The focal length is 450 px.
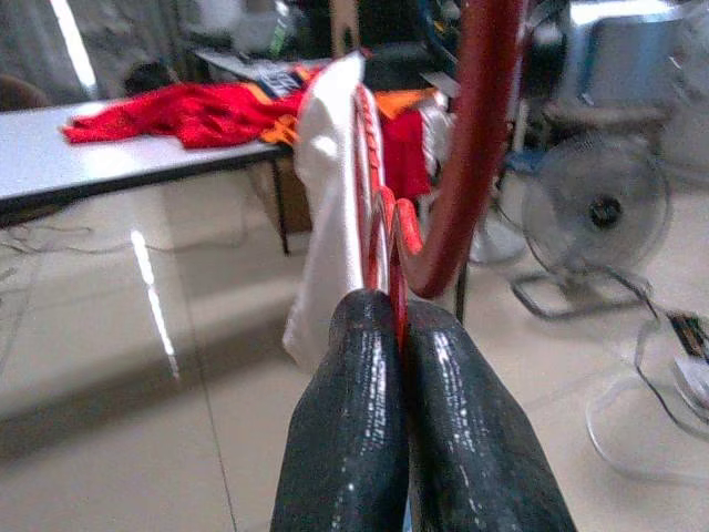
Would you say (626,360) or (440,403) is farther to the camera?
(626,360)

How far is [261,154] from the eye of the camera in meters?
0.750

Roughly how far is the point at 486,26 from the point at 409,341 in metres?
0.050

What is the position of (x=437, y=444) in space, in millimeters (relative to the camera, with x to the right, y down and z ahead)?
(11, 24, 60)

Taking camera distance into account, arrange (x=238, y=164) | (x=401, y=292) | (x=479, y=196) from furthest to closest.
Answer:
(x=238, y=164)
(x=401, y=292)
(x=479, y=196)

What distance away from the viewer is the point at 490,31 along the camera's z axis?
2.48 inches

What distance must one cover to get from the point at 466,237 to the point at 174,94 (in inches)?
36.12

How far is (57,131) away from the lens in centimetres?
89.9

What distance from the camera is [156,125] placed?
0.838 metres

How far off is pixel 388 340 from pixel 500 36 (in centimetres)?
4.8

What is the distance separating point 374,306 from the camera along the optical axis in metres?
0.080

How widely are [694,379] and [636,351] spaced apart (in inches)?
5.44

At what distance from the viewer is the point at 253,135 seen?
0.764m

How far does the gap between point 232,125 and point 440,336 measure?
78.9cm

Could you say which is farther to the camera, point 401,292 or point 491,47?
point 401,292

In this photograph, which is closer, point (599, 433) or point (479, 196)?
point (479, 196)

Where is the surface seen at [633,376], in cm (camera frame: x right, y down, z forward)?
(71.2, 28.0, 115.3)

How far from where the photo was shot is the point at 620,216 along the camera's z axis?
1.264m

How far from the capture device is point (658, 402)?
1.081 m

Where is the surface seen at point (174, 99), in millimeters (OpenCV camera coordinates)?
(-343, -316, 841)

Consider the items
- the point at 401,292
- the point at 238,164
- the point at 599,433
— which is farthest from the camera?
the point at 599,433

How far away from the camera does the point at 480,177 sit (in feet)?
0.198
